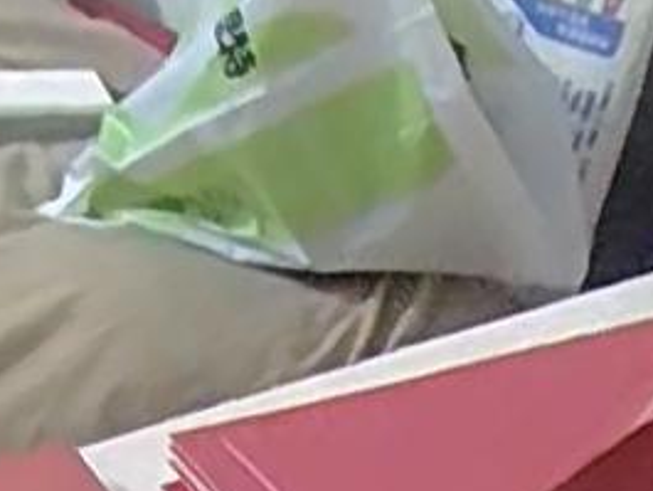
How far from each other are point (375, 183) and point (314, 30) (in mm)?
93

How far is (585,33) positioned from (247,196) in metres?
0.23

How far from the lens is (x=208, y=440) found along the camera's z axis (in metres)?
0.46

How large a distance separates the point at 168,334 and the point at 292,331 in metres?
0.07

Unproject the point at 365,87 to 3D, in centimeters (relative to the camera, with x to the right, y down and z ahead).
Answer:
(2.2, -8.6, 80.1)

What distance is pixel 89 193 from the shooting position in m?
0.92

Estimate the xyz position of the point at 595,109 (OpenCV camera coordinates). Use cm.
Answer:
(16.3, -8.2, 89.3)

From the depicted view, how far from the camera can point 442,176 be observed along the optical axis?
32.91 inches

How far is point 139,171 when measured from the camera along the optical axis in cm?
89.5

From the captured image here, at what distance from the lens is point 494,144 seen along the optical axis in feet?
2.78

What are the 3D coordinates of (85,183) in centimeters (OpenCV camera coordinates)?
(-15.2, -3.9, 93.1)

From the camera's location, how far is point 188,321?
79.0 cm

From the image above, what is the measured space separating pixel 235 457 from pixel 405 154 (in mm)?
379

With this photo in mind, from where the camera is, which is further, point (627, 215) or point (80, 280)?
point (627, 215)

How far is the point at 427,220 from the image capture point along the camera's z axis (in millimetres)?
855

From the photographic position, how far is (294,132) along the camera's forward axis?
2.776ft

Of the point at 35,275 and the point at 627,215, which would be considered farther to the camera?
the point at 627,215

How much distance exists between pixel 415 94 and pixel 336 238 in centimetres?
9.8

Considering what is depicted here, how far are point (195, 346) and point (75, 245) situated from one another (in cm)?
15.0

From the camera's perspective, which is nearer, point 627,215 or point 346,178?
point 346,178

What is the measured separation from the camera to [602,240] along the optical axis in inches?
37.60
